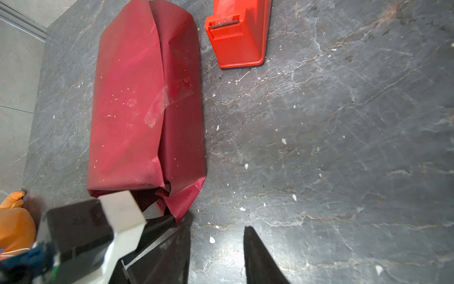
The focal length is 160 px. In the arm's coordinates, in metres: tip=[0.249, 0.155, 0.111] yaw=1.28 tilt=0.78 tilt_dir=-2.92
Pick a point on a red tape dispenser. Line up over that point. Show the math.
Red tape dispenser: at (237, 27)
Going straight down, the gripper lands at: (253, 204)
Gap right in the picture ≈ 0.008 m, ignoring height (the point only appears left of the landing spot because of the viewpoint)
Gap up in the picture ≈ 0.162 m
Picture right, in the arm's axes = (cos(yaw), sin(yaw)) = (cos(1.28), sin(1.28)) = (0.287, 0.958)
Picture up, in the arm's axes = (-sin(yaw), cos(yaw)) = (-0.958, 0.287)
Move = gap right · picture right + gap up · picture up = 0.008 · (0.287, 0.958) + 0.162 · (-0.958, 0.287) = (-0.153, 0.054) m
Goal = tip + move = (0.249, 0.155) + (-0.153, 0.054) = (0.096, 0.209) m
Length of the move = √((-0.153)² + 0.054²) = 0.162 m
Lined up already (within 0.02 m)? 0.162 ≥ 0.02, so no
